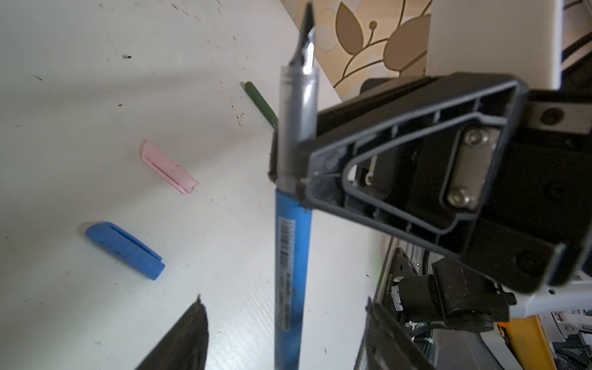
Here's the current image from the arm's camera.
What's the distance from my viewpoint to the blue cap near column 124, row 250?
Approx. 176 millimetres.
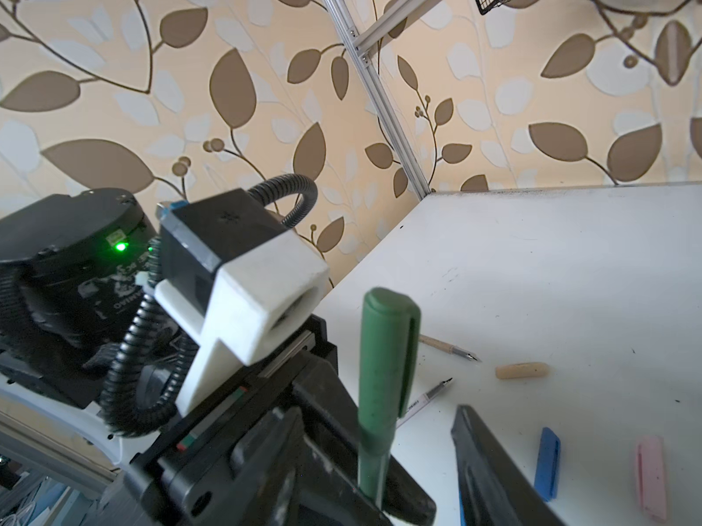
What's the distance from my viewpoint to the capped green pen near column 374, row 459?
Approx. 103 millimetres.
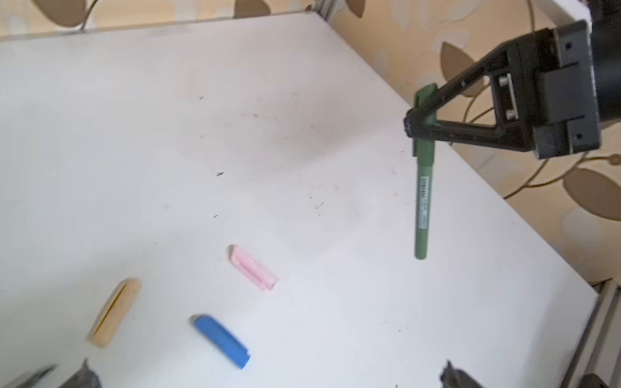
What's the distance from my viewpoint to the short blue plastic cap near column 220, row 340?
Approx. 302 millimetres.
